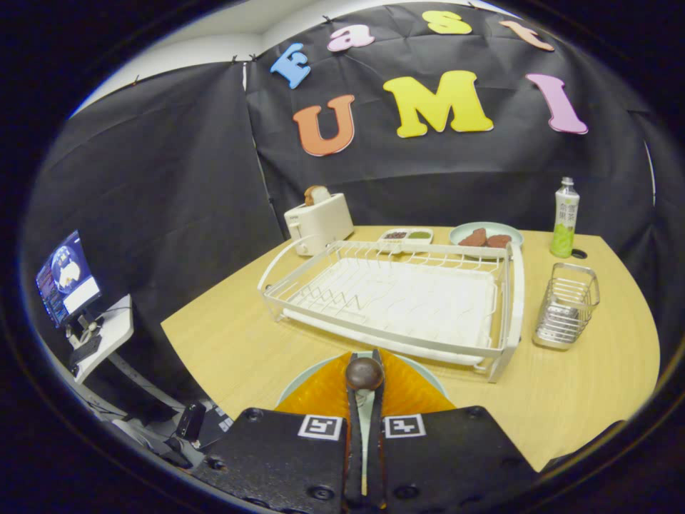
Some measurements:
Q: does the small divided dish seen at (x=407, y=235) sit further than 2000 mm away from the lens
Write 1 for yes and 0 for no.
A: 0
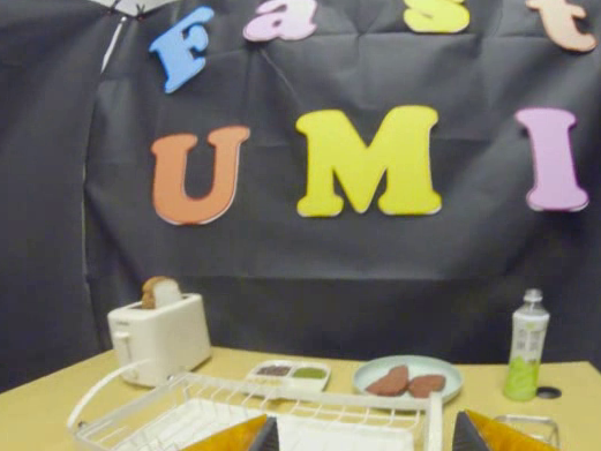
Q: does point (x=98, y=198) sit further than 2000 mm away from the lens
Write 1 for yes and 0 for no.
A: 0
